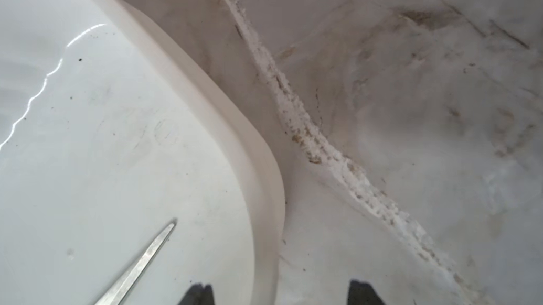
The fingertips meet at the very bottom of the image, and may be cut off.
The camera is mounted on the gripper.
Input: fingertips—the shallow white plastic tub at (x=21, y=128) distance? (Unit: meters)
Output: 0.168
